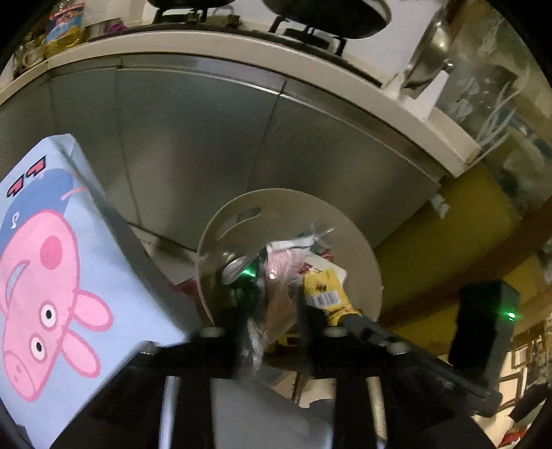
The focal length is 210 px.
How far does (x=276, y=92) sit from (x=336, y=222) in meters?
0.234

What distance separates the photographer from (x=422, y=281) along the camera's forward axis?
1.171ft

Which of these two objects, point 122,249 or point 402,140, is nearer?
point 122,249

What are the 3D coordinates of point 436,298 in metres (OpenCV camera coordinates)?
(0.319, 0.120, 0.308)

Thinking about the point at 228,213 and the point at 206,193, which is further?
the point at 206,193

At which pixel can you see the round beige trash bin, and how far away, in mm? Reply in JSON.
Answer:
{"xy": [363, 244], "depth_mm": 267}

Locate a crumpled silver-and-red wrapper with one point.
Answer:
(283, 286)

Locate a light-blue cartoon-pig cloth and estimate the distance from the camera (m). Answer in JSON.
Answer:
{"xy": [114, 272], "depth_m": 0.123}

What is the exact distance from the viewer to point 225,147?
390 mm

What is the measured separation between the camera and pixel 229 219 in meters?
0.247

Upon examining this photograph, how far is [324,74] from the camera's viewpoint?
239 millimetres

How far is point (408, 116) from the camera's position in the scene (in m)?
0.248

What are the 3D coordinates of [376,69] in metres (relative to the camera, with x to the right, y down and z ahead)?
(0.293, -0.473, 0.405)

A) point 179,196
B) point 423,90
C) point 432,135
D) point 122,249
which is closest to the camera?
point 122,249

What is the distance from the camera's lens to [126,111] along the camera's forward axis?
0.337m

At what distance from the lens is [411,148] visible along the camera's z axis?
30.0 cm

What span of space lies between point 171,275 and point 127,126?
62.4 cm

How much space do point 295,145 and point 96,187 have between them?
325 millimetres

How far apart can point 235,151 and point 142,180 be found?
32.4cm

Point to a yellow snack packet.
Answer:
[328, 294]

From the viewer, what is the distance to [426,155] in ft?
0.979
